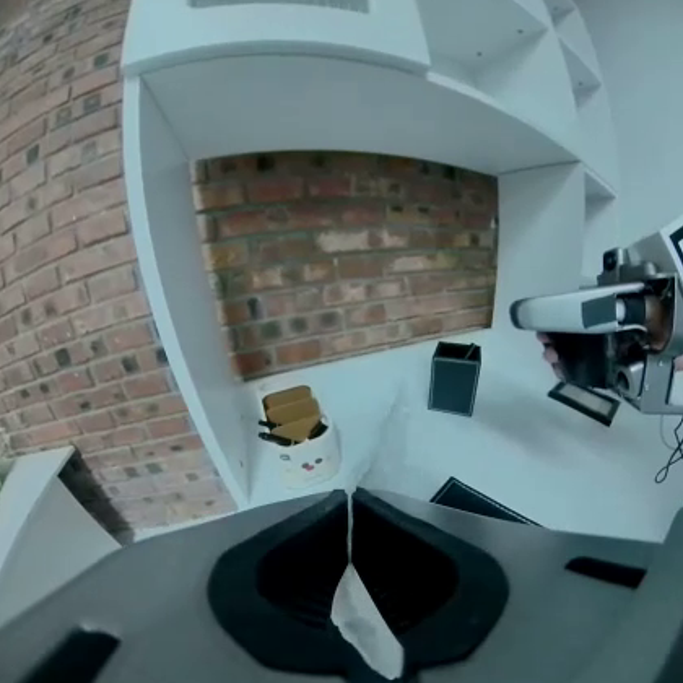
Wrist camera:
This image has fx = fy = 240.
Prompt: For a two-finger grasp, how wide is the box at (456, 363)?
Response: Just about 8.2 centimetres.

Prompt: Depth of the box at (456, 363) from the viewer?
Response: I'd say 40.3 centimetres.

